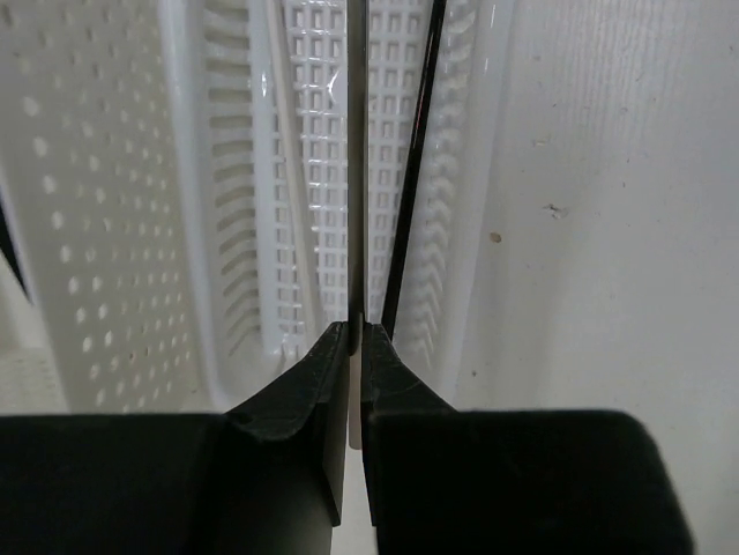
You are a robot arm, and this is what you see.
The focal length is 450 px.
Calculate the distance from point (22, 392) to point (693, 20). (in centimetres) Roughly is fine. Looks like 34 cm.
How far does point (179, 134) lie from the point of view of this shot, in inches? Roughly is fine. 7 in, roughly.
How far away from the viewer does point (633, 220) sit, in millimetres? It's roughly 191 mm from the lens.
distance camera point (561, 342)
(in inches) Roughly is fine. Depth: 8 in.
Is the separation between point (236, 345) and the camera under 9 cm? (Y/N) N
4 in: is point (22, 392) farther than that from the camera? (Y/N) Y
